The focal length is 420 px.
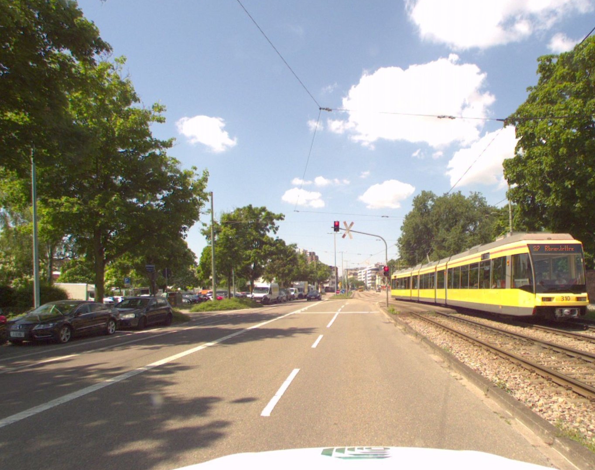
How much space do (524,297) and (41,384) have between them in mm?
13816

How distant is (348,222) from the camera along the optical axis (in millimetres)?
31069

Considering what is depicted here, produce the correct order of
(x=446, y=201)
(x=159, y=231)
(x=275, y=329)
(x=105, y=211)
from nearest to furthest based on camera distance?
(x=275, y=329) → (x=105, y=211) → (x=159, y=231) → (x=446, y=201)

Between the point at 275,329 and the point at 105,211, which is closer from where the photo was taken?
the point at 275,329

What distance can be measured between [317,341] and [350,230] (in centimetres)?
1947

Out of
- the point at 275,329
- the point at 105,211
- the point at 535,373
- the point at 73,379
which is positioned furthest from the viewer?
the point at 105,211

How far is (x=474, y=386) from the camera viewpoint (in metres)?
6.03

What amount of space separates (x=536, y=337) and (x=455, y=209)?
60574mm

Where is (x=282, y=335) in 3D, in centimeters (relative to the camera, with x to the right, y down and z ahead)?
(-47, 334, 1398)

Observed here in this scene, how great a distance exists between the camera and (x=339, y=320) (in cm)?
2031

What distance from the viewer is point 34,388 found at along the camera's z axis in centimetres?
716

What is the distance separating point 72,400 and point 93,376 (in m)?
2.01

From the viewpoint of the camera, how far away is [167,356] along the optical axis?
9.90 metres

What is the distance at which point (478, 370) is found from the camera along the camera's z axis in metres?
7.23

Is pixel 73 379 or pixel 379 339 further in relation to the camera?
pixel 379 339

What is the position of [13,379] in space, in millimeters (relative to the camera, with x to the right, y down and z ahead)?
(-5171, 2676, 8258)

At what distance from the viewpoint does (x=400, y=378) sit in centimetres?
678

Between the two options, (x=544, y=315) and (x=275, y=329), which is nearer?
(x=544, y=315)

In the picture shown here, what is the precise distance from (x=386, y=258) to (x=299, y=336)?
18092mm

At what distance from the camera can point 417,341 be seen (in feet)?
39.6

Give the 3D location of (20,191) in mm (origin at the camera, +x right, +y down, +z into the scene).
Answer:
(-11768, -1728, 20296)

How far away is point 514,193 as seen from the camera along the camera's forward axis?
27157 mm

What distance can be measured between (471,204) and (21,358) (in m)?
69.7
